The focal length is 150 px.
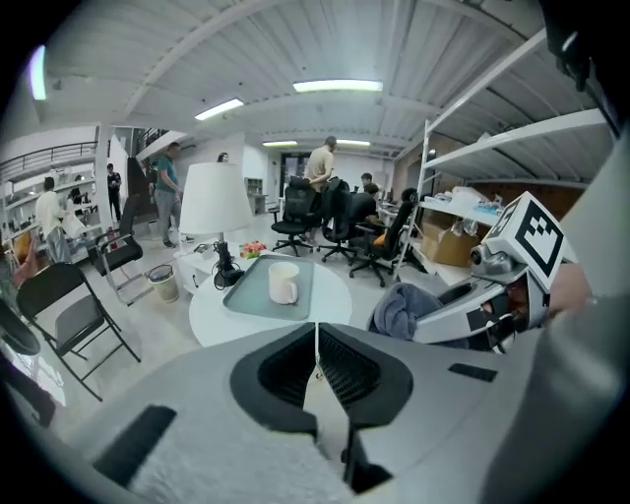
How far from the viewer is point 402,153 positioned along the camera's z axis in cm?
361.4

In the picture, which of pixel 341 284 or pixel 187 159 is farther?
pixel 187 159

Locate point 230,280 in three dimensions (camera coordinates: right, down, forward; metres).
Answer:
(-0.265, 0.093, 0.434)

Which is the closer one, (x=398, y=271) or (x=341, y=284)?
(x=341, y=284)

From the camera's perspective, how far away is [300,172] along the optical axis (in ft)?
16.576

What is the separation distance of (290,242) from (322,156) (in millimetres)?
1416

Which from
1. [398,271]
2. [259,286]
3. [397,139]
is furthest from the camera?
[397,139]

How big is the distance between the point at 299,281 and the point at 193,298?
0.342 meters

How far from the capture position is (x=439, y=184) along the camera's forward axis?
172.5 cm

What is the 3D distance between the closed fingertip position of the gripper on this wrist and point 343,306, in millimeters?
317

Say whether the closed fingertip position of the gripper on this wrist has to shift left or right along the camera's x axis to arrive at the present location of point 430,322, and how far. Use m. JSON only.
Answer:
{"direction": "right", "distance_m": 0.099}

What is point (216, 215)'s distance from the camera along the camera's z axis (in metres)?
0.302

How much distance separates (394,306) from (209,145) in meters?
5.792

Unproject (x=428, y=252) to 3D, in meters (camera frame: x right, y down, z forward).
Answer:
(0.863, 0.011, 0.952)

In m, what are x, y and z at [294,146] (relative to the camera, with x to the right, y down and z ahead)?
(-0.678, -3.770, 4.650)

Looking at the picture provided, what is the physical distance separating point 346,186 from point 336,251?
924 millimetres

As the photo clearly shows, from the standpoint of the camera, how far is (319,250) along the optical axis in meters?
2.343

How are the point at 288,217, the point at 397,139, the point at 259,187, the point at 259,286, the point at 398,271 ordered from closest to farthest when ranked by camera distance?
the point at 259,286, the point at 398,271, the point at 288,217, the point at 397,139, the point at 259,187

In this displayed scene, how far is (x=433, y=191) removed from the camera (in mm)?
1367

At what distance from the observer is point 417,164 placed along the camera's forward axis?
1792 millimetres

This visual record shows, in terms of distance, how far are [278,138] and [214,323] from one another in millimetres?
5506

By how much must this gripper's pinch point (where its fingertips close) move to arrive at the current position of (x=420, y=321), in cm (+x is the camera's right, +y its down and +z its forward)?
(9.4, 1.4, 0.6)

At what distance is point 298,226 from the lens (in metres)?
2.052

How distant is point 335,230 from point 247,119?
373.6 cm

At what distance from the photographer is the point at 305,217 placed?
2166mm

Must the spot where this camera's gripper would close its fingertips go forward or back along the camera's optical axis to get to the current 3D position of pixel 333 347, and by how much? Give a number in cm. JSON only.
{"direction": "back", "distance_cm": 2.2}
